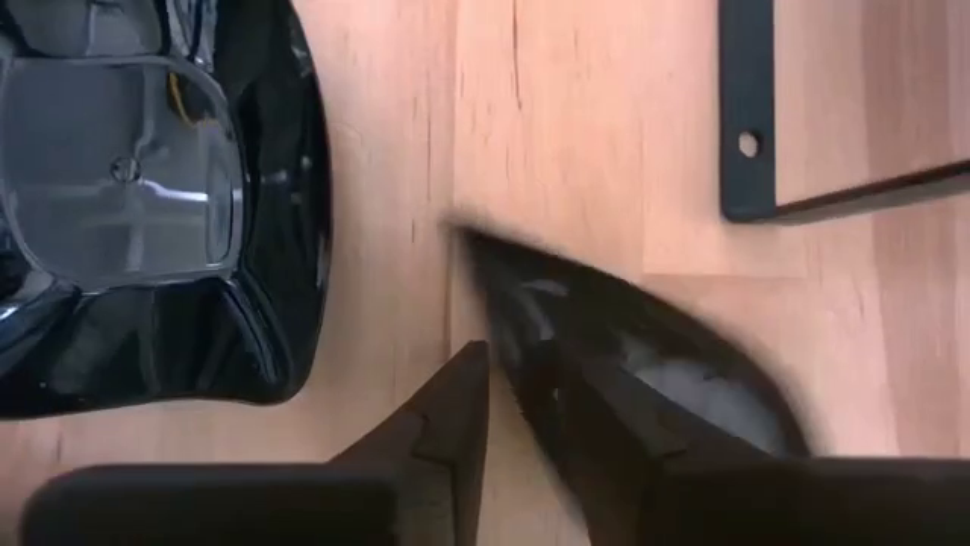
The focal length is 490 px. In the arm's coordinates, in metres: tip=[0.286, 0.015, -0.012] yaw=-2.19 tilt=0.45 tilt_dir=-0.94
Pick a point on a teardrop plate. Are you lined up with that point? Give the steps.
Teardrop plate: pixel (652, 357)
Going straight down, the gripper lands at: (528, 361)
Error right in the image: about 0.026 m
Error up in the image: about 0.001 m
Image right, in the arm's axes = (cos(yaw), sin(yaw)) = (cos(-2.19), sin(-2.19)) = (-0.580, -0.814)
Image up, in the arm's axes = (-sin(yaw), cos(yaw)) = (0.814, -0.580)
Move = error right * image right + error up * image up = 0.026 * (-0.580, -0.814) + 0.001 * (0.814, -0.580) = (-0.014, -0.022) m
New position = tip + move = (0.286, 0.015) + (-0.014, -0.022) = (0.272, -0.007) m
Length of the move = sqrt((-0.014)^2 + (-0.022)^2) = 0.026 m
Lined up (within 0.02 m)? 0.026 >= 0.02, so no
